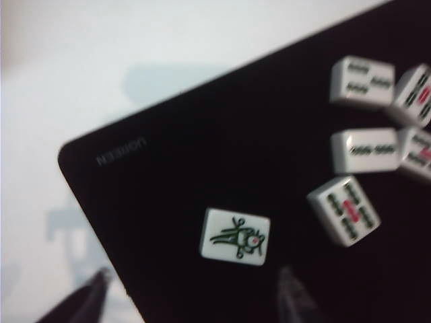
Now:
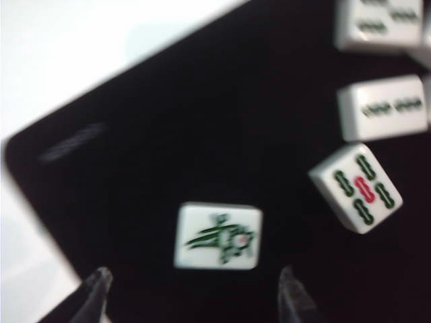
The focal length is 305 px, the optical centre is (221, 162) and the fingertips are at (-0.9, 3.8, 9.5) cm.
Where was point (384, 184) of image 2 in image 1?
[367, 208]
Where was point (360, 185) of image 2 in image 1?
[348, 207]
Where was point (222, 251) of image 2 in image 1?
[239, 248]
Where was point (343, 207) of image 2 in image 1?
[334, 224]
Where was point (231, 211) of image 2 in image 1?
[247, 217]
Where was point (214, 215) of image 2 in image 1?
[233, 219]
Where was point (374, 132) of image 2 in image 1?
[359, 167]
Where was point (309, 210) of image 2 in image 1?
[305, 225]
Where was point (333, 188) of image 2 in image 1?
[326, 207]
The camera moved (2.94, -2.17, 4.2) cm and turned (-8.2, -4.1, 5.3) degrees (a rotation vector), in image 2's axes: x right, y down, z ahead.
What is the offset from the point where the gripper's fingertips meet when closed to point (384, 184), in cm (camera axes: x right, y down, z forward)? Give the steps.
Same point in image 1: (367, 208)
Lens distortion: small
Without the rotation = (367, 208) rotated by (8.2, 4.1, -5.3) degrees = (395, 150)
Disparity in y = 150 - 184 = -34 px
Pixels from centre = 150 - 162 = -12 px
Depth = (focal length * move down - pixels from centre * move ahead) / disparity = (305 * (-2.17) - (-12) * 4.2) / (-34) = (-661.85 - (-50.4)) / (-34) = -611.45 / (-34) = 18.0 cm
Right of the camera = (x - centre x) * depth / focal length = (384 - 221) * 18.0 / 305 = 9.6 cm
Down from the camera = (y - centre y) * depth / focal length = (184 - 162) * 18.0 / 305 = 1.3 cm
Offset = (right, down, depth) - fingertips = (9.6, 1.3, 18.0) - (-0.9, 3.8, 9.5) = (10.5, -2.5, 8.5) cm
Between the fingers? no
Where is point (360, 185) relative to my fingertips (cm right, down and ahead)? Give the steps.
Same point in image 1: (348, 207)
Lens distortion: small
Without the rotation = (348, 207) rotated by (8.2, 4.1, -5.3) degrees = (375, 151)
Disparity in y = 151 - 185 = -34 px
Pixels from centre = 151 - 162 = -11 px
Depth = (focal length * move down - pixels from centre * move ahead) / disparity = (305 * (-2.17) - (-11) * 4.2) / (-34) = (-661.85 - (-46.2)) / (-34) = -615.65 / (-34) = 18.1 cm
Right of the camera = (x - centre x) * depth / focal length = (360 - 221) * 18.1 / 305 = 8.2 cm
Down from the camera = (y - centre y) * depth / focal length = (185 - 162) * 18.1 / 305 = 1.4 cm
Offset = (right, down, depth) - fingertips = (8.2, 1.4, 18.1) - (-0.9, 3.8, 9.5) = (9.1, -2.4, 8.6) cm
Between the fingers? no
